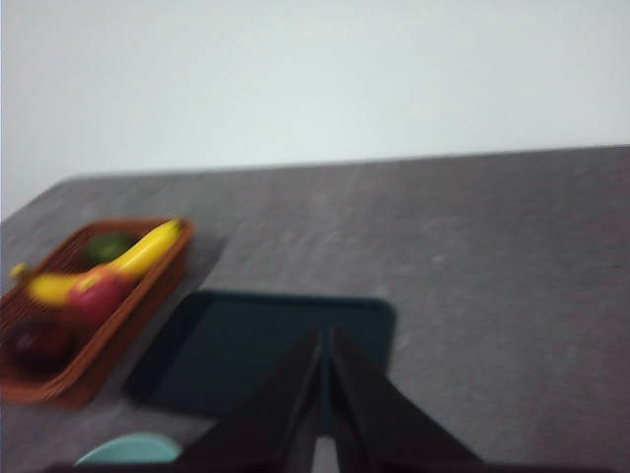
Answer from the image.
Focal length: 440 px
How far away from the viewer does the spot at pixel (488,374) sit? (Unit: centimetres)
40.3
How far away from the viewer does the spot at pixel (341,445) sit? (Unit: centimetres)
10.5
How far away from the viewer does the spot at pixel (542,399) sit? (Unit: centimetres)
37.5
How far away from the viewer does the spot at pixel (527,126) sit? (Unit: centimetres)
68.4
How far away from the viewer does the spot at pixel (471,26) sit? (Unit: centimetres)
62.3
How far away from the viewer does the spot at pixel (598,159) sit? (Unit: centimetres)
65.7
